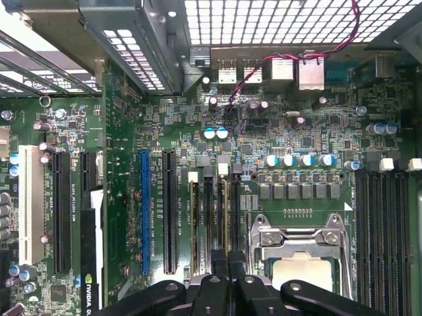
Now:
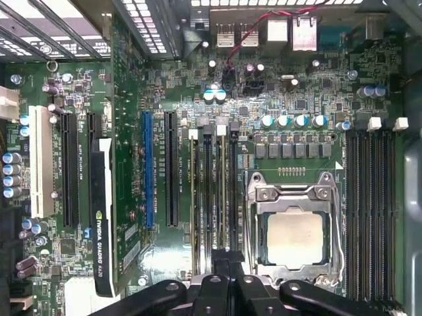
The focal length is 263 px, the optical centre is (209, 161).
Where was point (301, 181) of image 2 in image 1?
[307, 223]
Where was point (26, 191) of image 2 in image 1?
[14, 234]
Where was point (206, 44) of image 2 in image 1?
[207, 80]
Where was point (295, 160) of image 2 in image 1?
[302, 202]
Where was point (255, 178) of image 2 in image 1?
[259, 220]
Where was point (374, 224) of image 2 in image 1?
[387, 271]
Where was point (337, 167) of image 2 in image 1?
[346, 208]
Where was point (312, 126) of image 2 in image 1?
[319, 164]
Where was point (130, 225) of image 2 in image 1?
[124, 282]
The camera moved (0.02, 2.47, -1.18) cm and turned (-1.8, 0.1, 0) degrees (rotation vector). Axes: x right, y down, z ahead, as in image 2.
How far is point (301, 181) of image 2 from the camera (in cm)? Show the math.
In image 1: (307, 223)
Lens distortion: small
Without the rotation = (307, 223) rotated by (1.8, -0.1, 0) degrees = (306, 214)
Disparity in y = 214 - 181 = 33 px
Pixels from centre = 214 - 161 = 53 px
Depth = (focal length × move down - pixels from centre × move ahead) / disparity = (263 × 2.47 - 53 × (-1.18)) / 33 = (649.61 - (-62.54)) / 33 = 712.15 / 33 = 21.6 cm
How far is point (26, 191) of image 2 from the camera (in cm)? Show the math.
In image 1: (14, 234)
Lens distortion: small
Without the rotation = (14, 234) rotated by (1.8, -0.1, 0) degrees = (15, 225)
Disparity in y = 225 - 191 = 34 px
Pixels from centre = 225 - 161 = 64 px
Depth = (focal length × move down - pixels from centre × move ahead) / disparity = (263 × 2.47 - 64 × (-1.18)) / 34 = (649.61 - (-75.52)) / 34 = 725.13 / 34 = 21.3 cm
